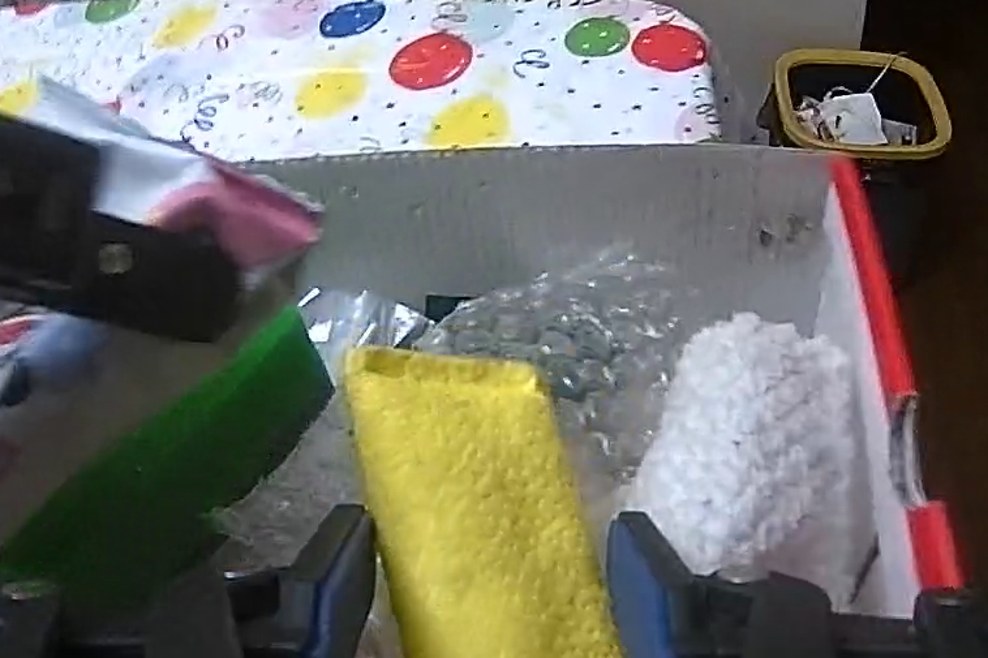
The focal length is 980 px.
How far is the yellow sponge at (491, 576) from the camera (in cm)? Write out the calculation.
Real size: about 3.0 cm
Edges: (391, 604), (596, 548)
Apparent size = sqrt((596 - 391)^2 + (604 - 548)^2) = 213 px
Depth = focal length * real size / apparent size = 980 * 3.0 / 213 = 13.8 cm
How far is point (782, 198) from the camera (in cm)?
27.1
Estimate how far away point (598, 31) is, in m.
0.510
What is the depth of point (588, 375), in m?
0.256
